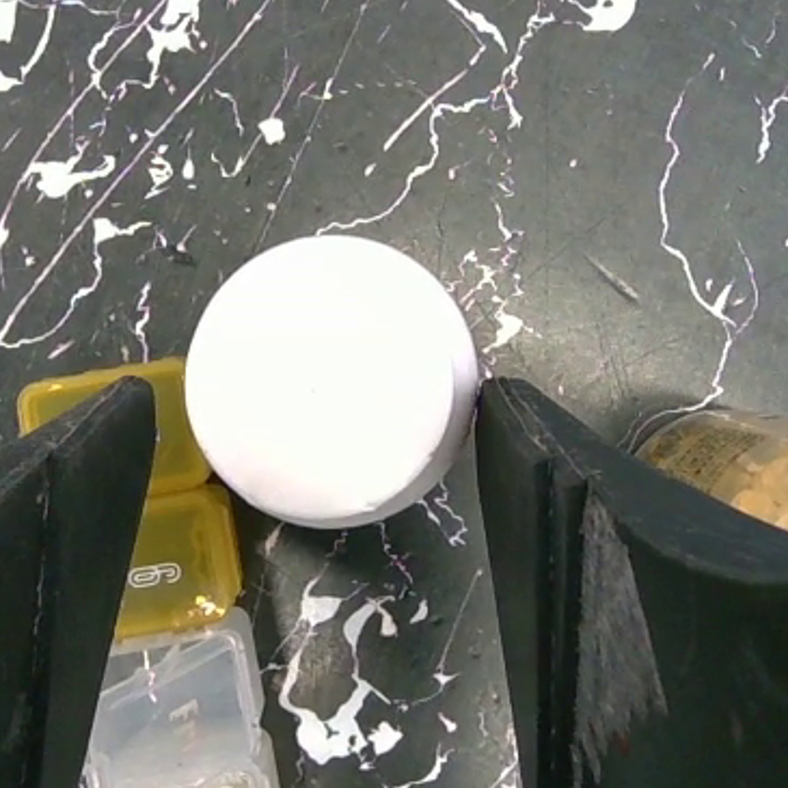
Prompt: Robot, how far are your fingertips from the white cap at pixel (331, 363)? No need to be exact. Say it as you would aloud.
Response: three centimetres

